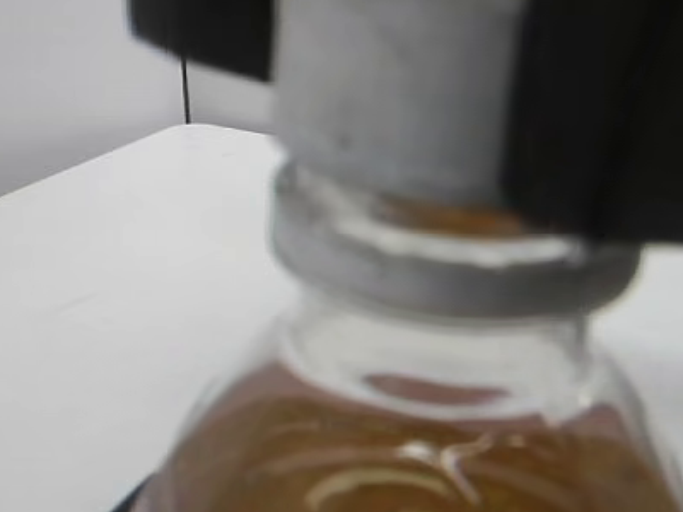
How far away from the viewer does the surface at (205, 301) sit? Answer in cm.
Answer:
approx. 43.7 cm
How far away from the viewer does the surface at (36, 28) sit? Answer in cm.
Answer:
approx. 60.6 cm
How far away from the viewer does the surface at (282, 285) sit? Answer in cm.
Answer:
approx. 45.4 cm
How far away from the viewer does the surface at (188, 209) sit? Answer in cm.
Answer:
approx. 54.6 cm
